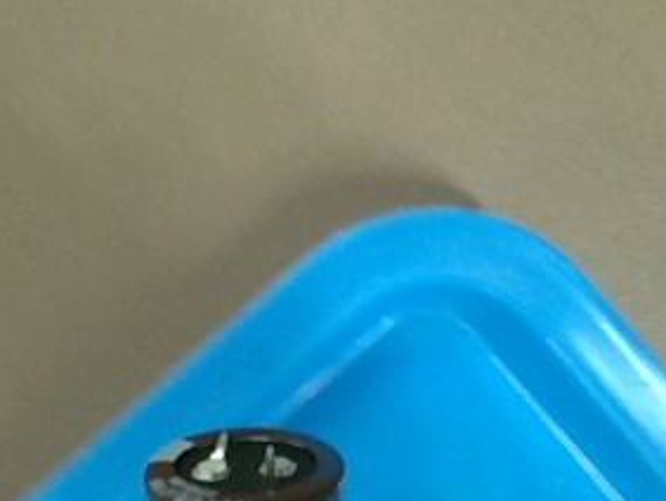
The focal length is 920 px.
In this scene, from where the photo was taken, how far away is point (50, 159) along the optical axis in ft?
0.69

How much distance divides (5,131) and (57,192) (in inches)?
0.73

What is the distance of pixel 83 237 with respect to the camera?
21.2cm

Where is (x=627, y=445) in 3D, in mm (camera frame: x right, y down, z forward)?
(58, 38, 180)

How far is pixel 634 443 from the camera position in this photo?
0.17 m

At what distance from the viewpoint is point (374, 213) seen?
0.21 metres

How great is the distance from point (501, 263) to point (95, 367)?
10.0 cm

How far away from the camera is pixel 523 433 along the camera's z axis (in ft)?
0.68

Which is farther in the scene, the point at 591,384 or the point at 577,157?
the point at 577,157

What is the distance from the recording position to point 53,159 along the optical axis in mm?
210

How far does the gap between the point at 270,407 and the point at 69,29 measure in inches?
3.81

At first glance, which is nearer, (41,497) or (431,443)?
(41,497)

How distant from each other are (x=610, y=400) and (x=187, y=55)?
11.6 centimetres

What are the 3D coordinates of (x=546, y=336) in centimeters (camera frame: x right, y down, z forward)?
(4.0, 1.6, 17.4)

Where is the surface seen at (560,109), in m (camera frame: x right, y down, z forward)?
(0.050, -0.031, 0.201)

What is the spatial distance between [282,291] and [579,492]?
0.281 feet

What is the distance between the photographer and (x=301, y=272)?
0.577 ft

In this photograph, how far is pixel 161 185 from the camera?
209 millimetres

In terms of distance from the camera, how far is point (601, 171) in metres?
0.20

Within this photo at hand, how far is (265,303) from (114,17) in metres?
0.08
